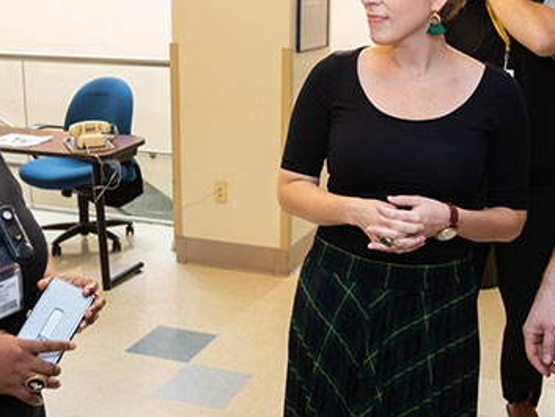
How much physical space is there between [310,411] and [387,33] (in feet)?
2.83

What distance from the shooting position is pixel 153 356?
3.47 metres

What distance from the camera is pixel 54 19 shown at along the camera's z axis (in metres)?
7.55

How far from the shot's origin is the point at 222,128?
4.37 m

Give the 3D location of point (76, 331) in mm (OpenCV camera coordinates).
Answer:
(-371, 226, 1380)

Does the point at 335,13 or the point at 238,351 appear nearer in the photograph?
the point at 238,351

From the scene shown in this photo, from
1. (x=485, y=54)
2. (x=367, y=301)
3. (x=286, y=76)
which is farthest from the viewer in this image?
(x=286, y=76)

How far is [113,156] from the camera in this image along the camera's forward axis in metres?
4.22

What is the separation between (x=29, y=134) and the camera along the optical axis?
469cm

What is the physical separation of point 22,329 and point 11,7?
713 cm

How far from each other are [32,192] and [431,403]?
4865 millimetres

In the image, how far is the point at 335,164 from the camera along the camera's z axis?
1605mm

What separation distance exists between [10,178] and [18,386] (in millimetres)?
444

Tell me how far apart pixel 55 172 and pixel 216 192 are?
3.53 feet

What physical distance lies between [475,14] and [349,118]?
961 mm

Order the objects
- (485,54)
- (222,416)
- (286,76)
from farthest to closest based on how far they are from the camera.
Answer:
(286,76) > (222,416) > (485,54)

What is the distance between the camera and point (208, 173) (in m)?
4.47

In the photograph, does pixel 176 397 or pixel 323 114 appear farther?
pixel 176 397

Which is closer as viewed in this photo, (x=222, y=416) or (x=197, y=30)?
(x=222, y=416)

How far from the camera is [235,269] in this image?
14.9 ft

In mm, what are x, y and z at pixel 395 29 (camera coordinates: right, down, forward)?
(256, -389, 1502)

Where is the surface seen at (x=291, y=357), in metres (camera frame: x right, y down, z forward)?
(0.04, 0.35, 1.70)

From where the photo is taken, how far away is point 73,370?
11.0 ft
